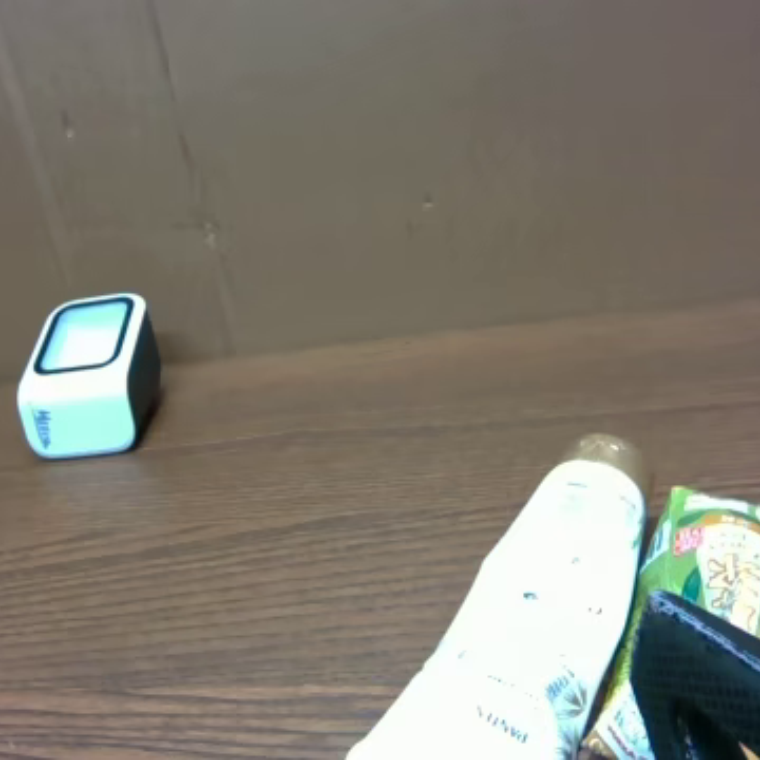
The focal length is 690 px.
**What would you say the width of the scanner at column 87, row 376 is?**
Just about 112mm.

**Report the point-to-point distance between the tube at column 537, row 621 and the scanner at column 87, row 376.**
About 366mm, straight-line.

